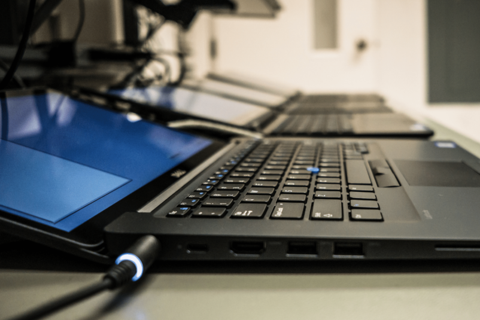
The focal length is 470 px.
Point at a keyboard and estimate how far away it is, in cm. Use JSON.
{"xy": [287, 185], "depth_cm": 28.3}
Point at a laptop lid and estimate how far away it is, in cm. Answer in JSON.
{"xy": [197, 104], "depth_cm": 52.2}
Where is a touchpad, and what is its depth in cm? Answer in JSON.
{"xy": [440, 173], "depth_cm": 31.9}
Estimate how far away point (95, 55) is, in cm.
60.9
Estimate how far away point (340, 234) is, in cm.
22.4
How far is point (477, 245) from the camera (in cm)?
22.3
